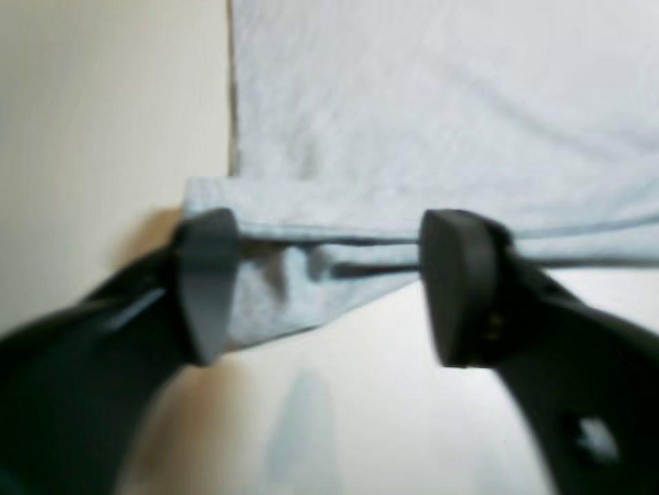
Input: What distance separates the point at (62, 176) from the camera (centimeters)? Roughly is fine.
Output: 21 cm
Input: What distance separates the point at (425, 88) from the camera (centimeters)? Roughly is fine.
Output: 26 cm
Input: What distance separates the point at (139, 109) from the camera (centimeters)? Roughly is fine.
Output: 24 cm
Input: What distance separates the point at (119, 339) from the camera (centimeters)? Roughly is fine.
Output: 7 cm
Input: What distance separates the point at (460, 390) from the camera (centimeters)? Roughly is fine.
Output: 18 cm
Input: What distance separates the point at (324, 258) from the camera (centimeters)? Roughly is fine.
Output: 21 cm
